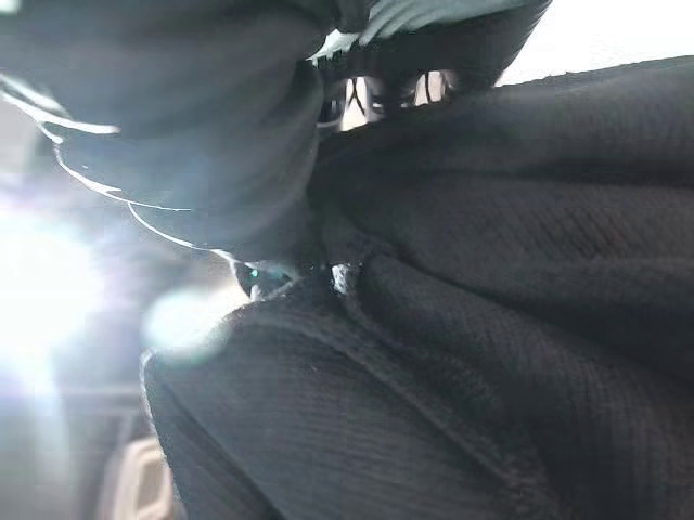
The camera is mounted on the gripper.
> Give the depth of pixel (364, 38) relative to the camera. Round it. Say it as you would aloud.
Three inches
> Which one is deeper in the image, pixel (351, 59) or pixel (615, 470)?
Pixel (351, 59)
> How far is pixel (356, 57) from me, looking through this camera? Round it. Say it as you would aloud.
Three inches
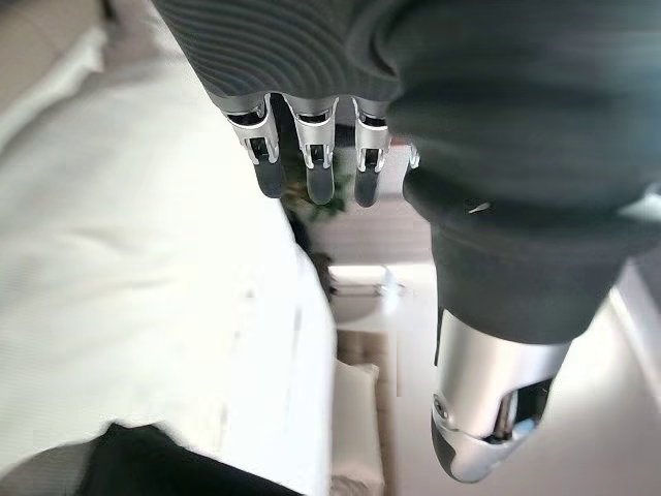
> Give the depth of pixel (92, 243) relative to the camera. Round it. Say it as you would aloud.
Sixteen inches
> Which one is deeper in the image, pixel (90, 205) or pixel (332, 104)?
Pixel (90, 205)
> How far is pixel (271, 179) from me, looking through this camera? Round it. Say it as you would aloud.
Seven inches
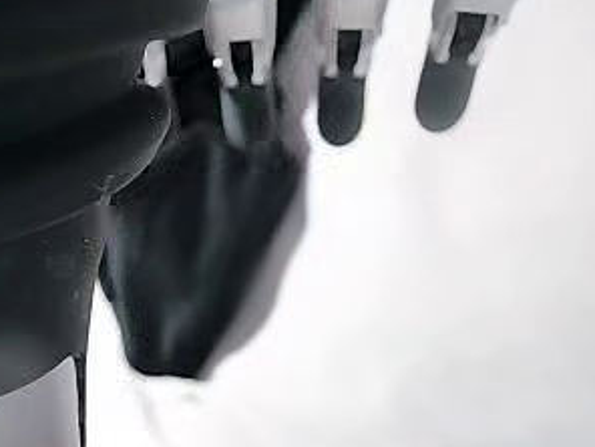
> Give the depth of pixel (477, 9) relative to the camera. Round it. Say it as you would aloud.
Five inches
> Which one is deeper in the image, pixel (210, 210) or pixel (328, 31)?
Pixel (210, 210)
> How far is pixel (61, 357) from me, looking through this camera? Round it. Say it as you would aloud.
Three inches
